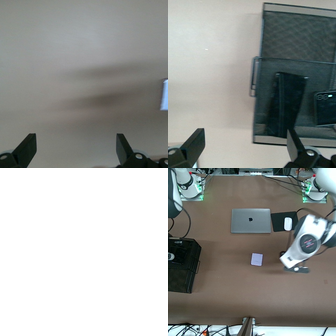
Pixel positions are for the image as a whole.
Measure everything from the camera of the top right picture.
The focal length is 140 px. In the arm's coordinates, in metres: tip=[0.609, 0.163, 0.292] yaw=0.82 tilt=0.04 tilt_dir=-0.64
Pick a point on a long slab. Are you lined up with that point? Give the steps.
Long slab: at (286, 104)
Going straight down, the gripper lands at: (251, 85)
Error right in the image ≈ 0.081 m
Error up in the image ≈ -0.020 m
Image right, in the arm's axes = (cos(yaw), sin(yaw)) = (cos(0.82), sin(0.82)) = (0.682, 0.731)
Image up, in the arm's axes = (-sin(yaw), cos(yaw)) = (-0.731, 0.682)
Move = error right × image right + error up × image up = 0.081 × (0.682, 0.731) + (-0.020) × (-0.731, 0.682) = (0.070, 0.046) m
Target = tip + move = (0.609, 0.163) + (0.070, 0.046) = (0.679, 0.209) m
Length of the move = √(0.070² + 0.046²) = 0.084 m
Lined up (within 0.02 m)? 0.084 ≥ 0.02, so no
